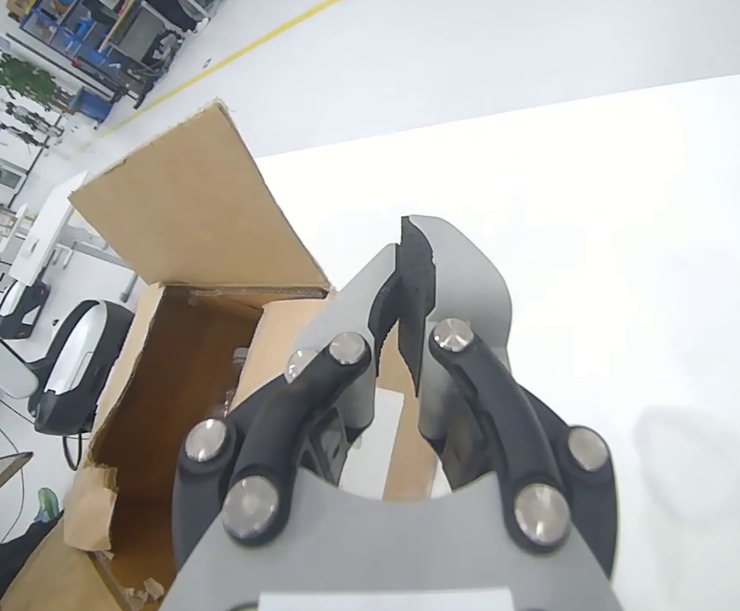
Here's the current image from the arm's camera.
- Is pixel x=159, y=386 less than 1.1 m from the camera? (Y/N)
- Y
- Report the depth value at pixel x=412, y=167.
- About 0.448 m from the camera.
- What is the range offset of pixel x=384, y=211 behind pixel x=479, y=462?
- It's 0.380 m deeper.
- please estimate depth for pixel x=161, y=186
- It's 0.263 m away.
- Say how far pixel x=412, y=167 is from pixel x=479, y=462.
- Somewhere around 0.418 m.
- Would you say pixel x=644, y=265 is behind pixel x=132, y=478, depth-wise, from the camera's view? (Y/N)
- N
